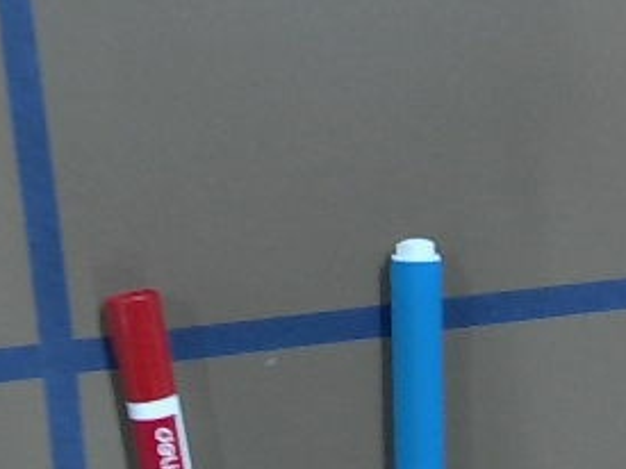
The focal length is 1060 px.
(1) Estimate how far the red cap seen at <135, 313> lies from the blue pen seen at <419, 424> in the physical scene. Give it in cm.
Solution: about 9.4 cm
(2) wondering how long the red cap seen at <135, 313> is
Give it in cm.
Solution: about 3.2 cm
(3) Not the length, the width: how wide is the red cap seen at <135, 313>? Give it in cm.
Solution: about 1.6 cm
